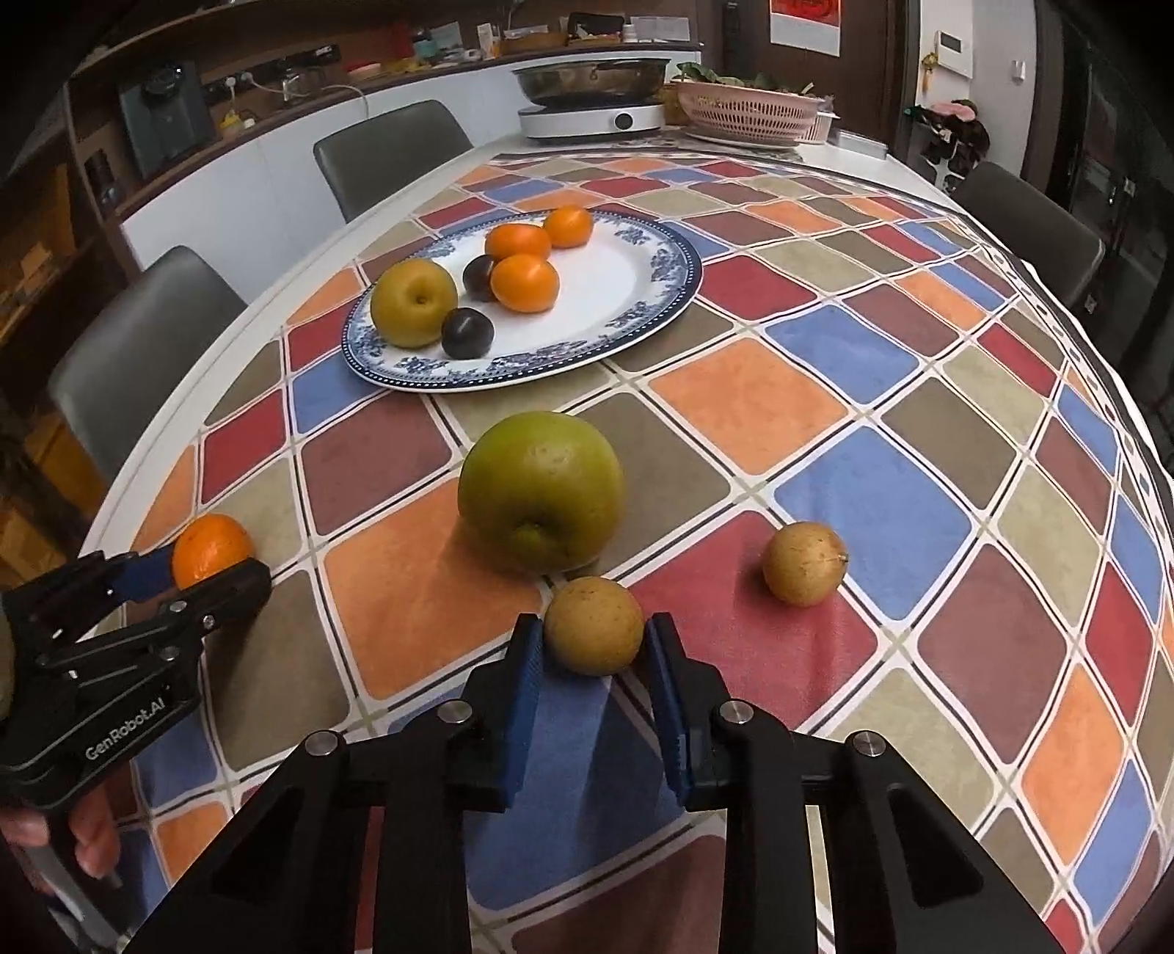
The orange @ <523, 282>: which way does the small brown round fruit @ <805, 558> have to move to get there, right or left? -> left
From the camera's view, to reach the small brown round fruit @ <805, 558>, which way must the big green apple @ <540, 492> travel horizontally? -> right
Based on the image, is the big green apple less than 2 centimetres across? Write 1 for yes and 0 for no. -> 0
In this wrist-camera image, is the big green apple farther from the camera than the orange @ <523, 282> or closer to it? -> closer
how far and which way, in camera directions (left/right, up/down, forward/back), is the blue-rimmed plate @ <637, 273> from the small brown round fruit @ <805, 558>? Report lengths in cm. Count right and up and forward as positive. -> [-3.3, 15.1, 12.4]
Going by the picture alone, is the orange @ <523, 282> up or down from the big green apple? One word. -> up
